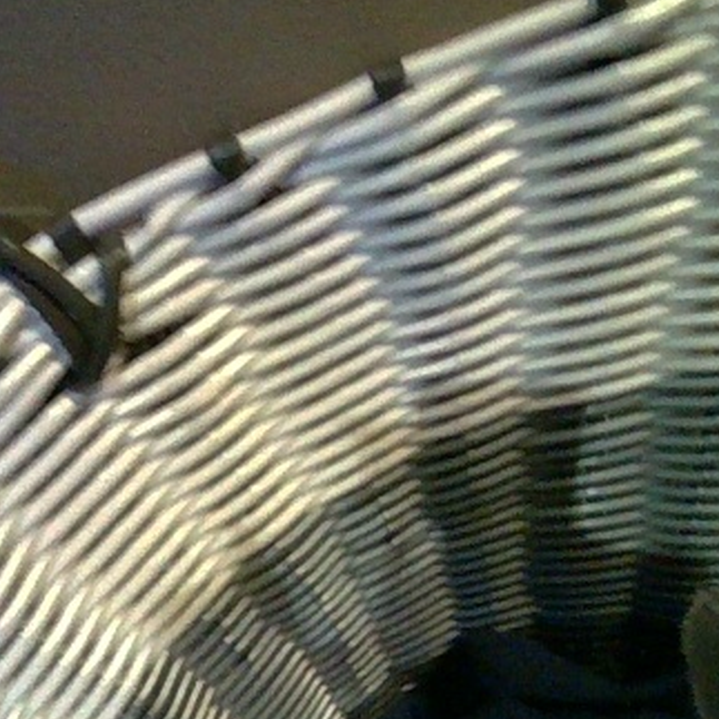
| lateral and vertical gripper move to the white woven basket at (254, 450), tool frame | 0.2 cm left, then 5.3 cm down. |
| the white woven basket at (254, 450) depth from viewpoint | 22.9 cm. |
